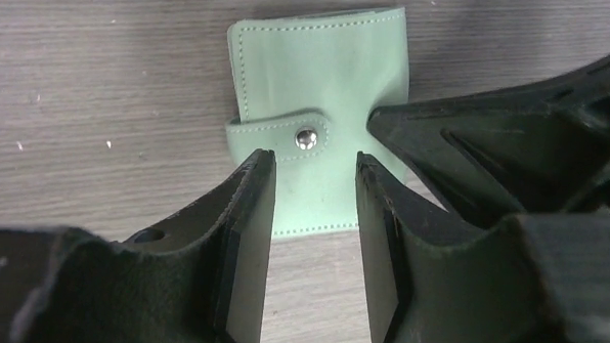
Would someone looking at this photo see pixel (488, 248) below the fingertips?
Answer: yes
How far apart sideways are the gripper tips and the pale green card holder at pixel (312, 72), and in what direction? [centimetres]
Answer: left 0.1 cm
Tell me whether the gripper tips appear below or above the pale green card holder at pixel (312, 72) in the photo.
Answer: below
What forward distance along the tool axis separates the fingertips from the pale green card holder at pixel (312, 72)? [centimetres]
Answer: approx. 4.1 cm
